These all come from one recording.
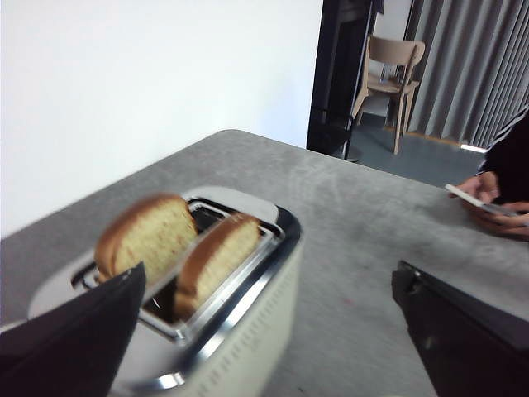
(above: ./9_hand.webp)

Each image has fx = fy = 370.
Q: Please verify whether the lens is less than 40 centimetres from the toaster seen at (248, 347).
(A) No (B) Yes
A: (B)
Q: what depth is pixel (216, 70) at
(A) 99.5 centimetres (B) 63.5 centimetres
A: (A)
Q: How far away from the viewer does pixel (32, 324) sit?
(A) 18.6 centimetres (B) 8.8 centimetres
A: (B)
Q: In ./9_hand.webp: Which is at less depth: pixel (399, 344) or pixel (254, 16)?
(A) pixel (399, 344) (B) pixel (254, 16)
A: (A)
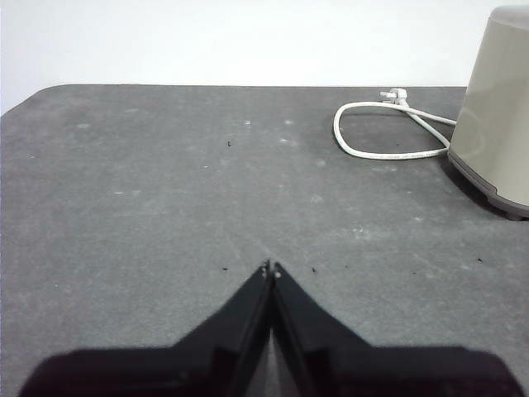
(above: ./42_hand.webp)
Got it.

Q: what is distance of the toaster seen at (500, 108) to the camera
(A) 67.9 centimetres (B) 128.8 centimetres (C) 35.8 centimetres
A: (C)
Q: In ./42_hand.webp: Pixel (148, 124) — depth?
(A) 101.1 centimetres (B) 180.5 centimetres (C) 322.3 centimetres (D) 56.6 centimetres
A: (D)
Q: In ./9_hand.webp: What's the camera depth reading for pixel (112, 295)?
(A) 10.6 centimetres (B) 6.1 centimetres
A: (A)
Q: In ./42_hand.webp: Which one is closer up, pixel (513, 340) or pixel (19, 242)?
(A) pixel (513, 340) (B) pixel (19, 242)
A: (A)
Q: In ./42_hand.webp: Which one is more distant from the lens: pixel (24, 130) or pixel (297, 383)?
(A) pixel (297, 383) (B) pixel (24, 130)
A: (B)
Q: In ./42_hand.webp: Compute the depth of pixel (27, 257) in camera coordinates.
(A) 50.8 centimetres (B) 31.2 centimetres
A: (B)
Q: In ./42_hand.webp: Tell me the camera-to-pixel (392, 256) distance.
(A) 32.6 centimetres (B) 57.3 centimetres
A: (A)
